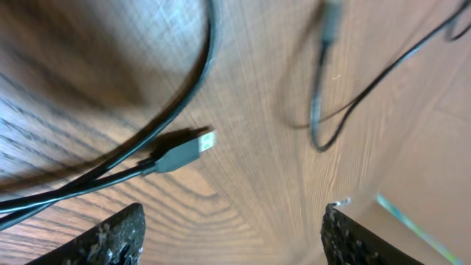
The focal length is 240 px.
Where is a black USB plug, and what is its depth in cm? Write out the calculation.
Position in the image: (180, 146)
Endpoints: (170, 135), (184, 165)
Apparent size = √((184 - 170)² + (165 - 135)²) = 33 px
Physical size ≈ 1.9 cm
Distance = focal length × physical size / apparent size = 240 × 1.9 / 33 = 13.8 cm
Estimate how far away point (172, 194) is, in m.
0.164
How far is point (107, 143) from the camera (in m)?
0.110
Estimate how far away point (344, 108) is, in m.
0.250
